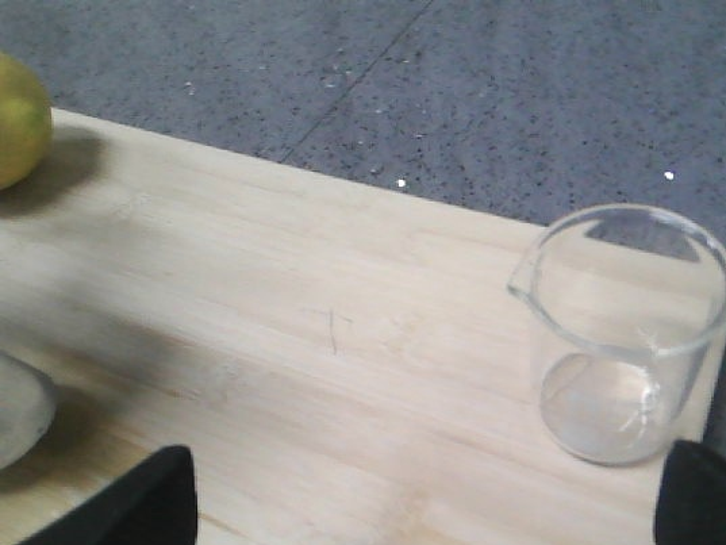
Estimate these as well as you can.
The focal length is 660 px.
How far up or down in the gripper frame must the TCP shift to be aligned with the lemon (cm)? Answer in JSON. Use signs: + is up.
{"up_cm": 5.4}
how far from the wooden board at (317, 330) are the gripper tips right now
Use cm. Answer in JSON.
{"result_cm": 12.6}
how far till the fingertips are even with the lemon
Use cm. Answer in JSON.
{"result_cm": 19.1}
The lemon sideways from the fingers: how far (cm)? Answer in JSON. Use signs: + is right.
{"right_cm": -16.8}
